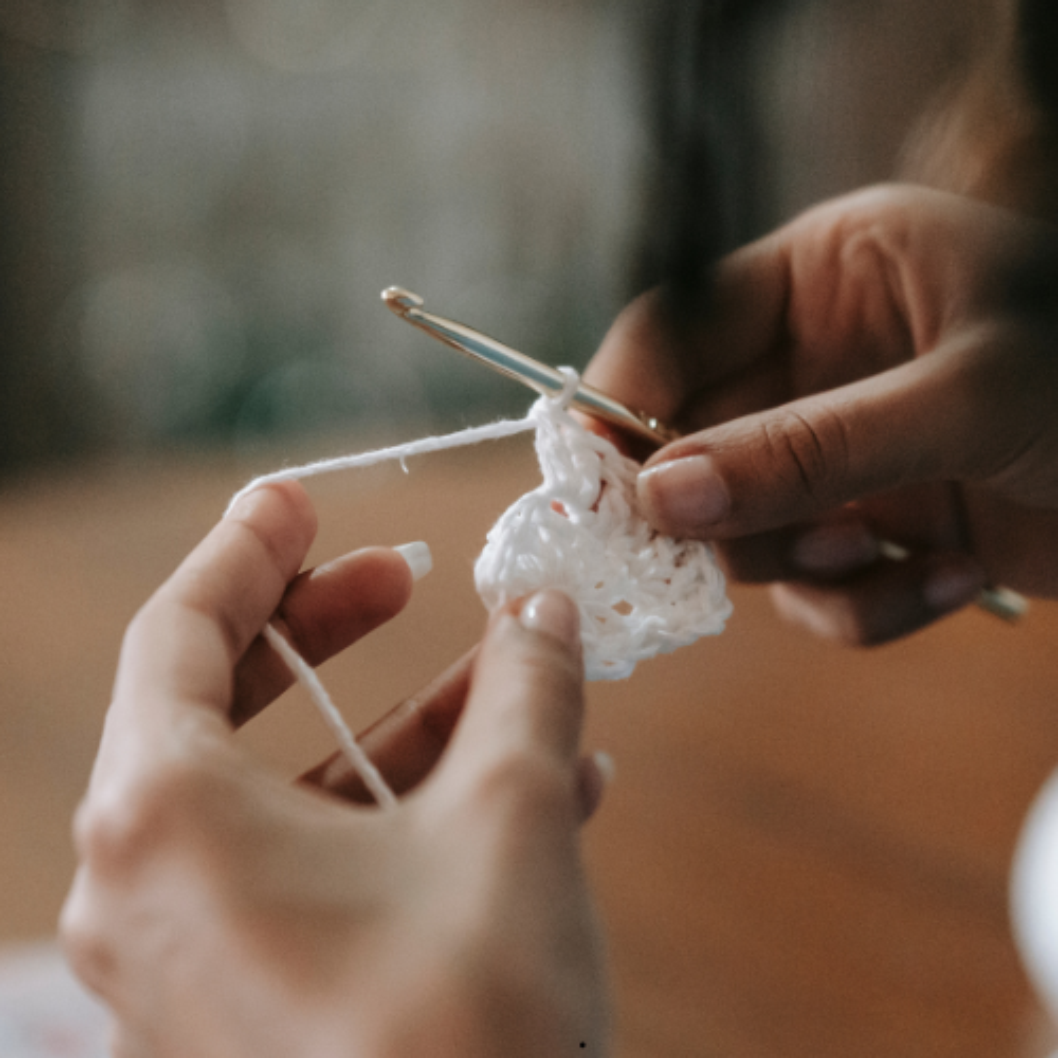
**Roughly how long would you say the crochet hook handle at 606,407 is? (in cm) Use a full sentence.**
Measured along its longest side, the crochet hook handle at 606,407 is about 13.5 centimeters.

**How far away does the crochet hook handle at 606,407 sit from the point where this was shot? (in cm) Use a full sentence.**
The crochet hook handle at 606,407 is at a depth of 28.8 centimeters.

